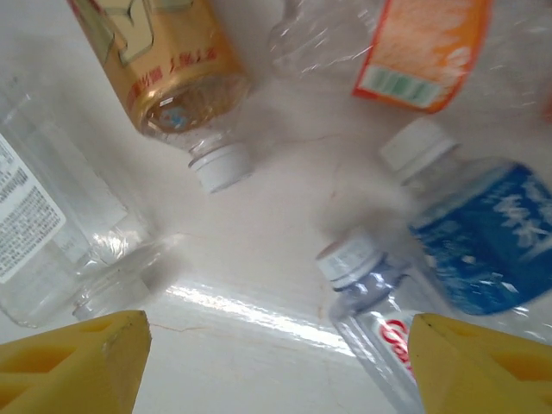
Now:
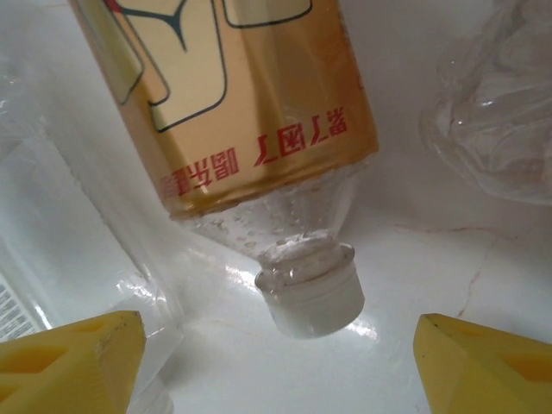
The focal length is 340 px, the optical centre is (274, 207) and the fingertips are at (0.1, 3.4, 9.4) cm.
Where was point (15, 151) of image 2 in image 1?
[36, 131]
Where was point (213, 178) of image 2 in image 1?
[151, 82]
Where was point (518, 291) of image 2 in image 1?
[364, 175]
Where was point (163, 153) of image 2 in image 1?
[126, 77]
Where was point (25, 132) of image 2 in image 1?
[41, 119]
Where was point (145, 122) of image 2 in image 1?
[116, 63]
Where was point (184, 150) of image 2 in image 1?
[136, 71]
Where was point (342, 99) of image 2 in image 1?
[213, 42]
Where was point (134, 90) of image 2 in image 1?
[110, 48]
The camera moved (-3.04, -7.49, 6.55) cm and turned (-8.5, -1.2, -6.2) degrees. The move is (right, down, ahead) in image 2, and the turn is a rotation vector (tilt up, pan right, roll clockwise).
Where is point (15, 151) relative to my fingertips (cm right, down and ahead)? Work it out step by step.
In image 1: (36, 131)
Lens distortion: small
With the camera's turn undone = (36, 131) rotated by (8.5, 1.2, 6.2) degrees = (47, 51)
Shift in y = 51 - 151 = -100 px
Pixels from centre = 51 - 207 = -156 px
Depth = (focal length * move down - pixels from centre * move ahead) / shift = (340 * (-7.49) - (-156) * 6.55) / (-100) = (-2546.6 - (-1021.8)) / (-100) = -1524.8 / (-100) = 15.2 cm
Right of the camera = (x - centre x) * depth / focal length = (15 - 274) * 15.2 / 340 = -11.6 cm
Down from the camera = (y - centre y) * depth / focal length = (151 - 207) * 15.2 / 340 = -2.5 cm
Offset = (right, down, depth) - fingertips = (-11.6, -2.5, 15.2) - (0.1, 3.4, 9.4) = (-11.7, -5.9, 5.8) cm
Would the fingertips close on that exact spot? no
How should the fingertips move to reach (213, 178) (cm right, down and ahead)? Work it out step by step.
In image 1: (151, 82)
Lens distortion: small
With the camera's turn undone = (151, 82) rotated by (8.5, 1.2, 6.2) degrees = (168, 9)
Shift in y = 9 - 178 = -169 px
Pixels from centre = 9 - 207 = -198 px
Depth = (focal length * move down - pixels from centre * move ahead) / shift = (340 * (-7.49) - (-198) * 6.55) / (-169) = (-2546.6 - (-1296.9)) / (-169) = -1249.7 / (-169) = 7.4 cm
Right of the camera = (x - centre x) * depth / focal length = (213 - 274) * 7.4 / 340 = -1.3 cm
Down from the camera = (y - centre y) * depth / focal length = (178 - 207) * 7.4 / 340 = -0.6 cm
Offset = (right, down, depth) - fingertips = (-1.3, -0.6, 7.4) - (0.1, 3.4, 9.4) = (-1.4, -4.0, -2.0) cm
Would the fingertips close on that exact spot? no
